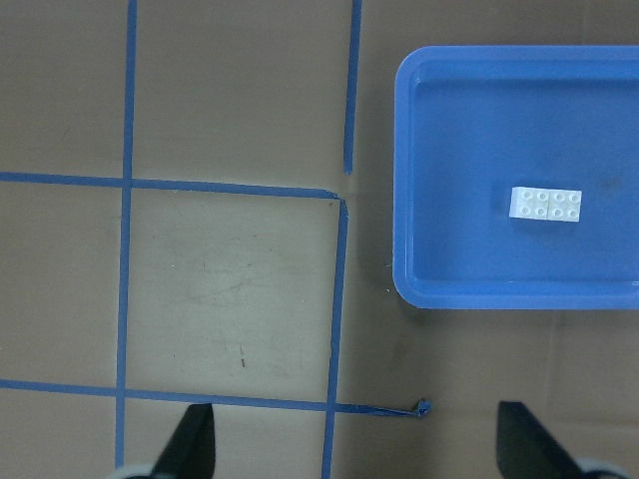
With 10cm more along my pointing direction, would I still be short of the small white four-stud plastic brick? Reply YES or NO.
YES

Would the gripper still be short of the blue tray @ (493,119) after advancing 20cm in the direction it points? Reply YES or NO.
YES

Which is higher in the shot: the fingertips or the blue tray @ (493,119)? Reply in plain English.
The blue tray @ (493,119) is higher in the shot.

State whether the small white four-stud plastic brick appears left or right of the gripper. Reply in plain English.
Horizontally, the small white four-stud plastic brick is offset from the gripper to the right.

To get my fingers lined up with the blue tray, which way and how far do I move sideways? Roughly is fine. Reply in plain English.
The left/right gap between the gripper fingers and the blue tray measures 17cm right.

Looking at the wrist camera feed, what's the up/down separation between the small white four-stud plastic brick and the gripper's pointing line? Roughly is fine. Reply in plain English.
Seen from the wrist camera, the small white four-stud plastic brick sits off the gripper axis vertically, at 6cm up.

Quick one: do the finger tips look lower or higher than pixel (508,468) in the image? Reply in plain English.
In the image, the finger tips appear higher than pixel (508,468).

